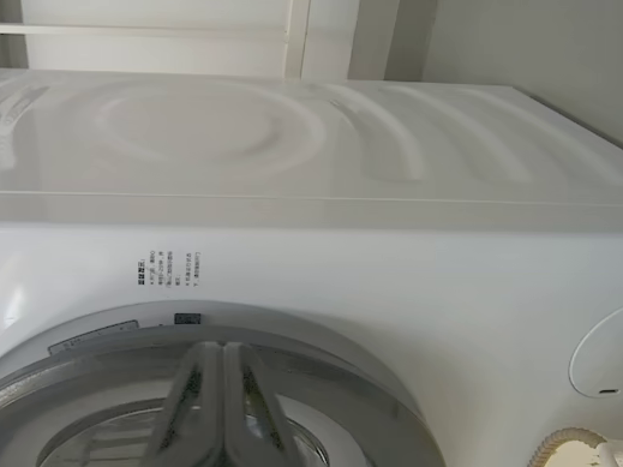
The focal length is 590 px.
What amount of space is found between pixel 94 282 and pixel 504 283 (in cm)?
29.6

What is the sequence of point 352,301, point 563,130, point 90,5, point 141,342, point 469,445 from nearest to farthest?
point 141,342 < point 352,301 < point 469,445 < point 563,130 < point 90,5

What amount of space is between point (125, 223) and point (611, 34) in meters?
0.543

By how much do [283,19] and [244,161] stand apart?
686mm

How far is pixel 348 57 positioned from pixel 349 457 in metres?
0.854

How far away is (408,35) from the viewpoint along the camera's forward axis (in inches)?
40.30

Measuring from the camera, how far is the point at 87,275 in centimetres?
39.1

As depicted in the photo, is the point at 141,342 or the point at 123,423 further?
the point at 123,423

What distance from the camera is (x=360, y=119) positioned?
60.7 centimetres

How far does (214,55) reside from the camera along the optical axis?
3.624 ft

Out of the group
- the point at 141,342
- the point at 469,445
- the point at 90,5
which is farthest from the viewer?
the point at 90,5

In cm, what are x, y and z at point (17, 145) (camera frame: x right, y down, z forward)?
(-24.6, -7.5, 46.3)

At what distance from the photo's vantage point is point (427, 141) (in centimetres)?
57.1

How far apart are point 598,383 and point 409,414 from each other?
18.4 cm

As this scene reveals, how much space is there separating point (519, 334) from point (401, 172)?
15.5cm

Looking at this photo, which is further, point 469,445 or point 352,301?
point 469,445

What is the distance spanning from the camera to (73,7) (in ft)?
3.331

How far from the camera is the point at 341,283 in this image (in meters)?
0.430

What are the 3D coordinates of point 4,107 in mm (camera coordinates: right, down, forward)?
(-300, -125, 538)

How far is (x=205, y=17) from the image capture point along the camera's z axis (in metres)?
1.066

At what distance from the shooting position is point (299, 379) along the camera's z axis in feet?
1.348

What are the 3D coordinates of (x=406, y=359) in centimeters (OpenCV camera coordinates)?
(7.2, 9.9, 47.6)

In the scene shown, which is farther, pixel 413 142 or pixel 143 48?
pixel 143 48
